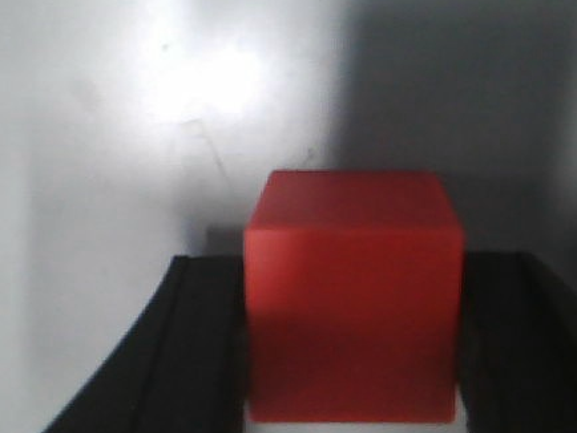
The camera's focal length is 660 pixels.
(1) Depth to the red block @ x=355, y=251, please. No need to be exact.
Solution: 10cm.
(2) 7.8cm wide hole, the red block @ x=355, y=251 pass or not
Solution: Yes.
